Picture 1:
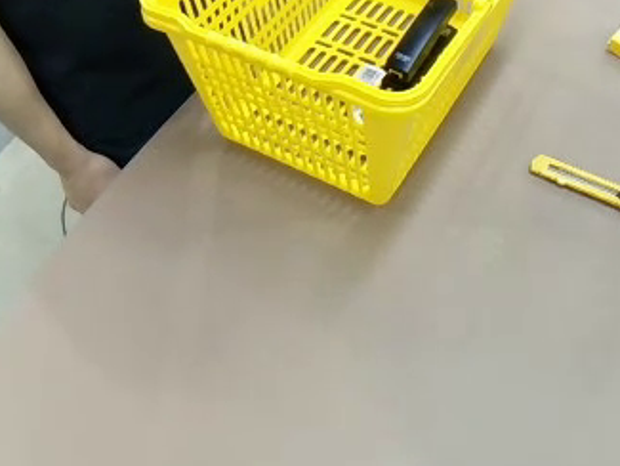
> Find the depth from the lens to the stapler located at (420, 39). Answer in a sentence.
Relative to the camera, the stapler located at (420, 39) sits at a depth of 69.0 cm.
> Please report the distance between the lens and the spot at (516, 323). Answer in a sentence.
The spot at (516, 323) appears at a camera distance of 57.1 cm.
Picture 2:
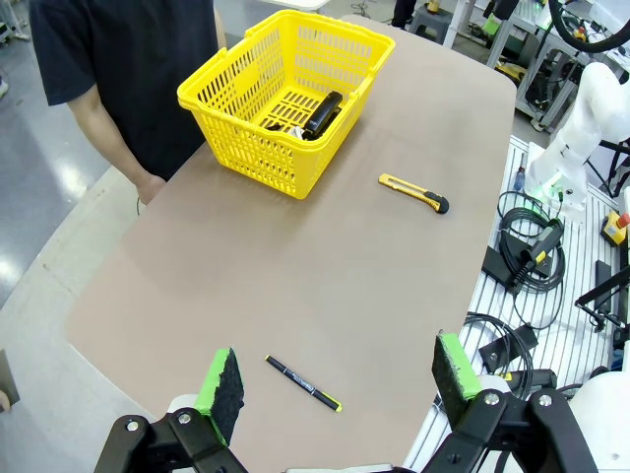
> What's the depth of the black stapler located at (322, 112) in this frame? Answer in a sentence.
In this image, the depth of the black stapler located at (322, 112) is roughly 68.2 cm.
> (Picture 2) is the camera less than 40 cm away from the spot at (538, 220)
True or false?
False
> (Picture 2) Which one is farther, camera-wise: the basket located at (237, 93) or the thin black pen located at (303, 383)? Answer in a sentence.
Of the basket located at (237, 93) and the thin black pen located at (303, 383), the one with the larger depth is the basket.
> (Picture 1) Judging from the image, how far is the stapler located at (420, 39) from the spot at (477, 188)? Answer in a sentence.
Taking depth into account, the stapler located at (420, 39) and the spot at (477, 188) are 17.0 cm apart.
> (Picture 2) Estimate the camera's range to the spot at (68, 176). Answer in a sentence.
From the look of it, the spot at (68, 176) is 171.2 cm from the camera.
